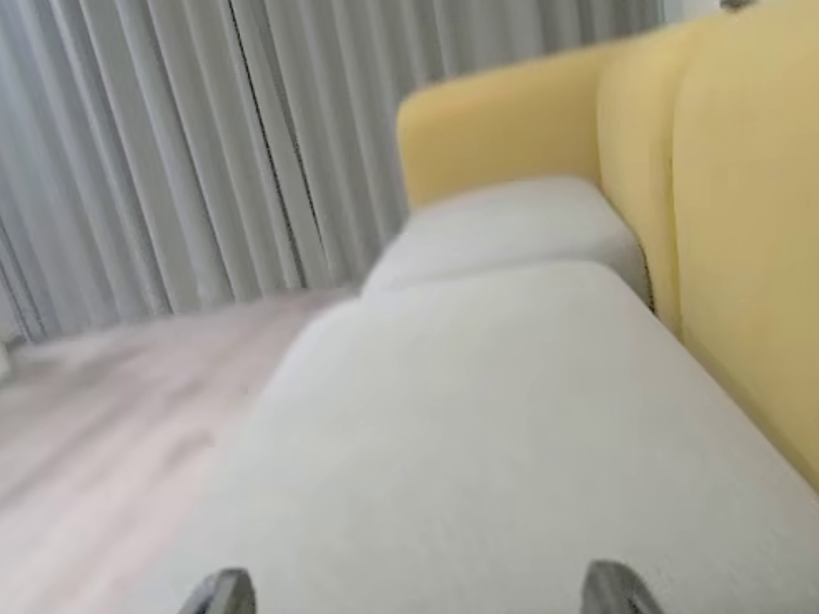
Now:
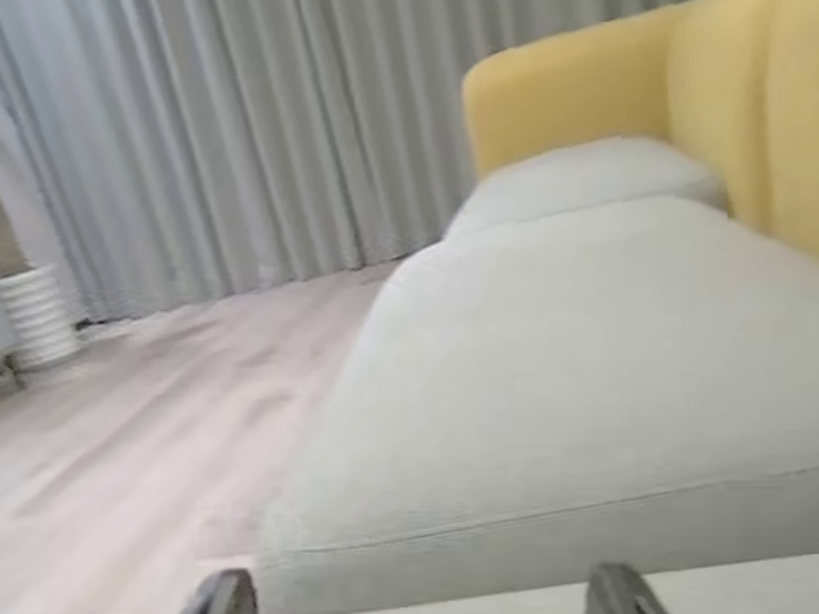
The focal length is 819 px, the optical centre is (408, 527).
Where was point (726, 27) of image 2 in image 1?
[644, 82]
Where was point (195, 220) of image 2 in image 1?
[131, 239]
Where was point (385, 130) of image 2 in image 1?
[324, 153]
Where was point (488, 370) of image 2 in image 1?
[351, 494]
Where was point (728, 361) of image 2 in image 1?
[580, 506]
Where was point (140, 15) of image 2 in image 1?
[73, 31]
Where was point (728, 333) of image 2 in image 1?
[588, 466]
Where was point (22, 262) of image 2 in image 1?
out of view
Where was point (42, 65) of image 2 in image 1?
out of view
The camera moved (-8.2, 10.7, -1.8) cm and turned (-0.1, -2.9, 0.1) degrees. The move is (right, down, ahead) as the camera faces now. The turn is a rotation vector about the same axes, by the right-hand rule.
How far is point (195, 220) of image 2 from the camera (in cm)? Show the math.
Match in image 1: (131, 239)
Lens distortion: small
With the camera's turn undone = (131, 239) rotated by (0.1, 2.9, -0.1) degrees = (176, 242)
Disparity in y = 242 − 220 = 22 px
Pixels from centre = 242 − 527 = -285 px
Depth = (focal length × move down − pixels from centre × move ahead) / disparity = (819 × 10.7 − (-285) × (-1.8)) / 22 = (8763.3 − 513) / 22 = 8250.3 / 22 = 375.0 cm
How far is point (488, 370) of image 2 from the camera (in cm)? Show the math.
Match in image 1: (351, 494)
Lens distortion: small
With the camera's turn undone = (351, 494) rotated by (0.1, 2.9, -0.1) degrees = (392, 493)
Disparity in y = 493 − 370 = 123 px
Pixels from centre = 493 − 527 = -34 px
Depth = (focal length × move down − pixels from centre × move ahead) / disparity = (819 × 10.7 − (-34) × (-1.8)) / 123 = (8763.3 − 61.2) / 123 = 8702.1 / 123 = 70.7 cm
